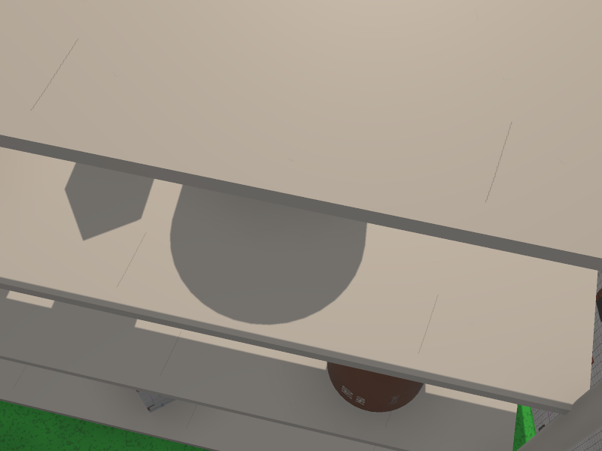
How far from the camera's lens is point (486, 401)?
1.703ft

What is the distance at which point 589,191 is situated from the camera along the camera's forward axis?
25.2 centimetres

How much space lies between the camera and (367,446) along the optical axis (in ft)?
2.134

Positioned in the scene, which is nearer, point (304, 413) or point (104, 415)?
point (304, 413)

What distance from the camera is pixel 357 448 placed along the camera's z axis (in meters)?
0.650

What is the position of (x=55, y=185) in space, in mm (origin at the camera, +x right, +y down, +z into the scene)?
(-127, -21, 419)

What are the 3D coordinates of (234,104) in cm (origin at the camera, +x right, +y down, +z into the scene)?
(-2.2, -4.0, 26.5)

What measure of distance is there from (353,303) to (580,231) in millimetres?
162

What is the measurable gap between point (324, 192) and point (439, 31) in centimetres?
7.6

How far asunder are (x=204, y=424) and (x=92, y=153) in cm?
44.1

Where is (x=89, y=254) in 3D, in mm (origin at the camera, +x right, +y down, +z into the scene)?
(-104, 14, 401)

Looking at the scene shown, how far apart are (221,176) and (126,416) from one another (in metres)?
0.456

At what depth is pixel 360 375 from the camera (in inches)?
17.90

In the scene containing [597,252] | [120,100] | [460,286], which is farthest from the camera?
[460,286]

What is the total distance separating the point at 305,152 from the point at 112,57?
75 millimetres

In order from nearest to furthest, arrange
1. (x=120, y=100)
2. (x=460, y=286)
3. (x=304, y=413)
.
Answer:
(x=120, y=100), (x=460, y=286), (x=304, y=413)

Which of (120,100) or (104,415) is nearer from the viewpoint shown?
(120,100)

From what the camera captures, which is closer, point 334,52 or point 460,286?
point 334,52

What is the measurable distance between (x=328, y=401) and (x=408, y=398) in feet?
0.173

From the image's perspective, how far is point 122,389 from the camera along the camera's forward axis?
669 mm

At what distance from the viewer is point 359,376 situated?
1.498ft

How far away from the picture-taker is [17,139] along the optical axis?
0.259m

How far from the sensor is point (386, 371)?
37.9 centimetres
